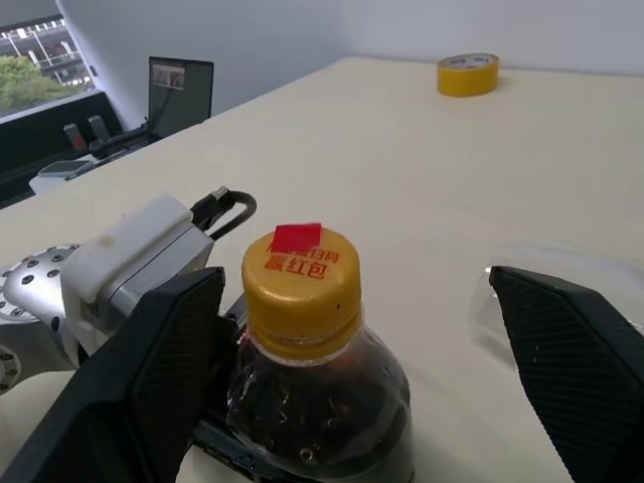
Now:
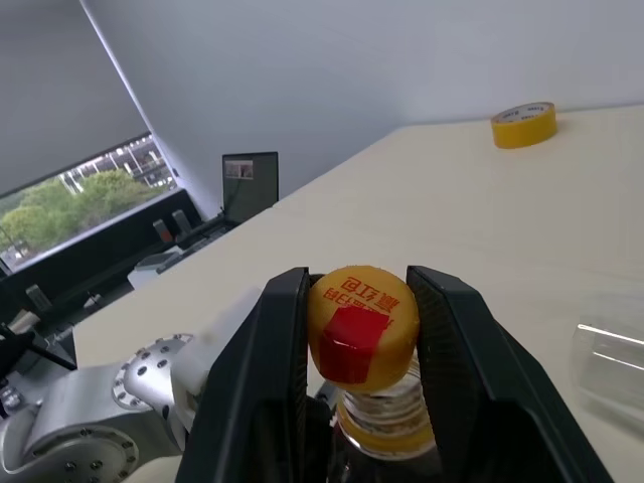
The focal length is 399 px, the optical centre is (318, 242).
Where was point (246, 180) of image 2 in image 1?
[176, 90]
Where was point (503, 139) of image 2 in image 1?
[447, 86]
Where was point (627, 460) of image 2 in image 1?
[502, 386]
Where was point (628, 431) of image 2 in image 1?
[508, 362]
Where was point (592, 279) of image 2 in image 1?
[503, 228]
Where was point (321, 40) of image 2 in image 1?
out of view
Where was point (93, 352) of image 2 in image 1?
out of view
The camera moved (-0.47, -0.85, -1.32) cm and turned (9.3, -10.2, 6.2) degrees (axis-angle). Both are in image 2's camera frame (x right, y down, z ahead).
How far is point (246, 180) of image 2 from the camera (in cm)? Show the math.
In image 1: (176, 90)
Lens distortion: small
Corrected for the turn = (176, 90) rotated by (-9.3, 10.2, -6.2) degrees = (246, 177)
Disparity in y = 177 - 180 = -3 px, too small to triangulate
Depth by eye ≈ 100.3 cm
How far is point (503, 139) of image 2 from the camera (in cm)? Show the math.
In image 1: (447, 86)
Lens distortion: small
Corrected for the turn = (447, 86) rotated by (-9.3, 10.2, -6.2) degrees = (507, 132)
Disparity in y = 132 - 139 = -7 px, too small to triangulate
Depth by eye ≈ 57.9 cm
